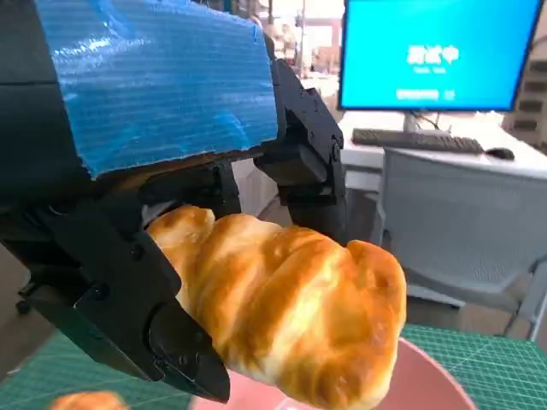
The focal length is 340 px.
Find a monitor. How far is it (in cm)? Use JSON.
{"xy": [416, 55], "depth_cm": 100.4}
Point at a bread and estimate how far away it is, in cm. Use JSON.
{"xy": [96, 397], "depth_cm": 27.8}
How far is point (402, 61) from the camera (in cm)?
101.6
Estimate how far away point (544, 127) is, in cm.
352.9
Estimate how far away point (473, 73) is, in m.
1.01
